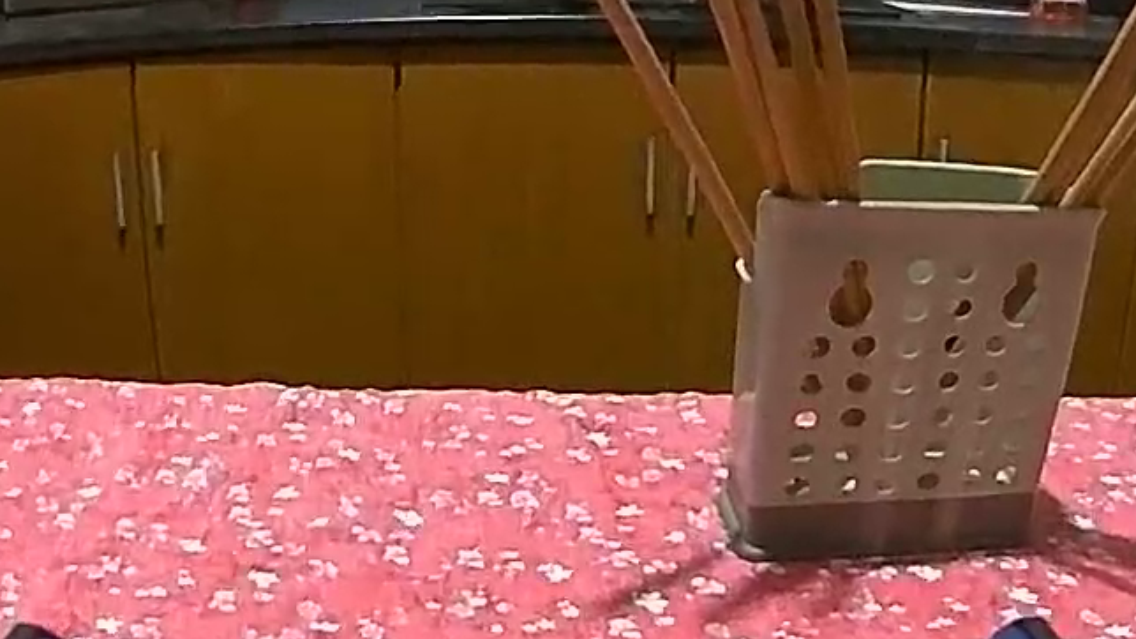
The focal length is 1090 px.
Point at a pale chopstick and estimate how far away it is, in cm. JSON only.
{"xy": [1110, 89], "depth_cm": 33.0}
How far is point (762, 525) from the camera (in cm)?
40.2
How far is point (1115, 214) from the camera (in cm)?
153.5
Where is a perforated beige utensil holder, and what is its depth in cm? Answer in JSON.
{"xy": [904, 352], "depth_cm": 37.7}
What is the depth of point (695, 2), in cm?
150.9
